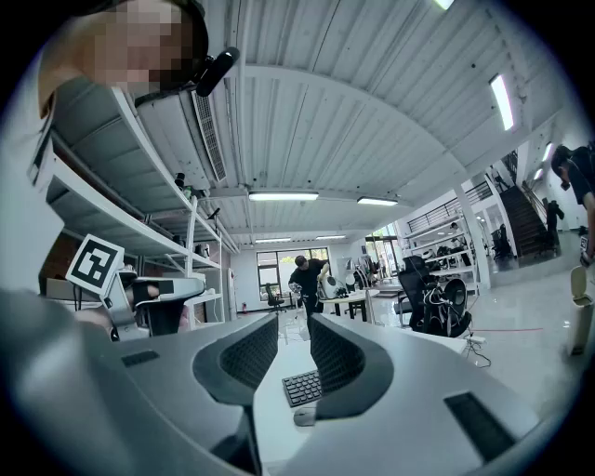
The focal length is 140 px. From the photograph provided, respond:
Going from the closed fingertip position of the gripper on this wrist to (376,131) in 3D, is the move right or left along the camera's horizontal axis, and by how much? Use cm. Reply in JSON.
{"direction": "right", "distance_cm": 117.2}

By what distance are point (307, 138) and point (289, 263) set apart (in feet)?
13.23

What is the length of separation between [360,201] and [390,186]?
3.444ft

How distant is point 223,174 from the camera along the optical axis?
5.824 ft

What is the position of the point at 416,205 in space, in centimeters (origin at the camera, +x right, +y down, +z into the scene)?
(357.4, -113.2, 335.1)

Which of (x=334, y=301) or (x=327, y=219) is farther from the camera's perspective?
(x=327, y=219)

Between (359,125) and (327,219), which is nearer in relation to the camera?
(359,125)

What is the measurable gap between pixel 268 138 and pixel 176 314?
2082 mm

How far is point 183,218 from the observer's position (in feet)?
4.14

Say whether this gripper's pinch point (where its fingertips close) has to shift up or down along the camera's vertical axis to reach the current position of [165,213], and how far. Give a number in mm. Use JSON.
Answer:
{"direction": "up", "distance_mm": 362}

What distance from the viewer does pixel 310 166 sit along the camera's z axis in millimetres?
2206

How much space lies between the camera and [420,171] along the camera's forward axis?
232.0 cm

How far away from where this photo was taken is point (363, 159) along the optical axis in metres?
2.10

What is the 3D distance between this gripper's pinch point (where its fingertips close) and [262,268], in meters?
5.05

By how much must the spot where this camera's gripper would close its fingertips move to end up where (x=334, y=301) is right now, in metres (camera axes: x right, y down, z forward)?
(0.553, 0.773, 1.799)

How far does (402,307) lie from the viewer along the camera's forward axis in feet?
5.20

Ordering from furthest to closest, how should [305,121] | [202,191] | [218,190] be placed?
[218,190]
[202,191]
[305,121]

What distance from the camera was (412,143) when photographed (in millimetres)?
1666

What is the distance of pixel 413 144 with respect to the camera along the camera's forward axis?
168.0cm

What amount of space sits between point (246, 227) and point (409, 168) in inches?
172.35

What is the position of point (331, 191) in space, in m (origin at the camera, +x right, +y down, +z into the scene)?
(0.765, -1.131, 2.905)

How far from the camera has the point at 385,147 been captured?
5.953ft

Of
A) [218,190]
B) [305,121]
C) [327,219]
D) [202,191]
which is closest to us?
[305,121]

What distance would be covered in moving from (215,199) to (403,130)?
3.29 meters

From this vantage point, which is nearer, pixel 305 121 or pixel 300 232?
pixel 305 121

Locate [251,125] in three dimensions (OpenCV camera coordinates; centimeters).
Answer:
(-54.1, -144.5, 136.9)

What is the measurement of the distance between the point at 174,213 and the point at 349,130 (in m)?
2.36
